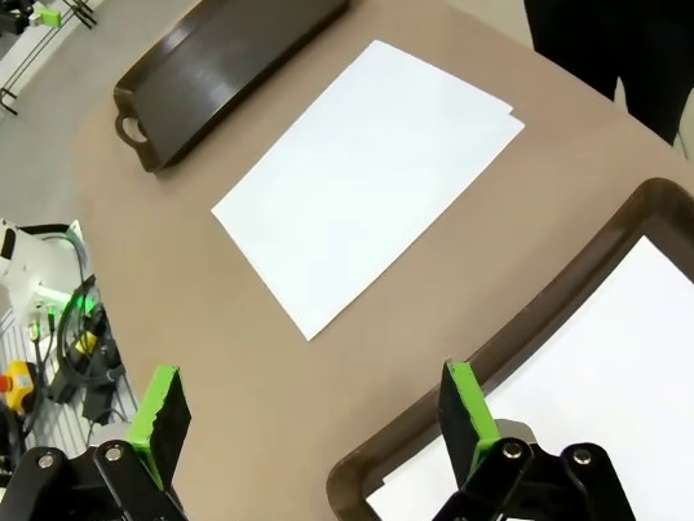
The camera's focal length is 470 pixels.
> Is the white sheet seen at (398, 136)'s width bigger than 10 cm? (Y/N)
Y
